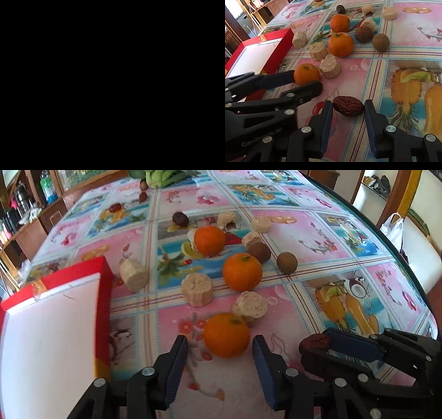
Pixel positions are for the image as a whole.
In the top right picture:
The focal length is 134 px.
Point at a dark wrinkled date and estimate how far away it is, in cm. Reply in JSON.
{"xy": [348, 105], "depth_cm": 11.9}
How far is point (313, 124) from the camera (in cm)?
8.1
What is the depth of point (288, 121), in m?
0.084
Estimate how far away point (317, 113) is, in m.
0.144
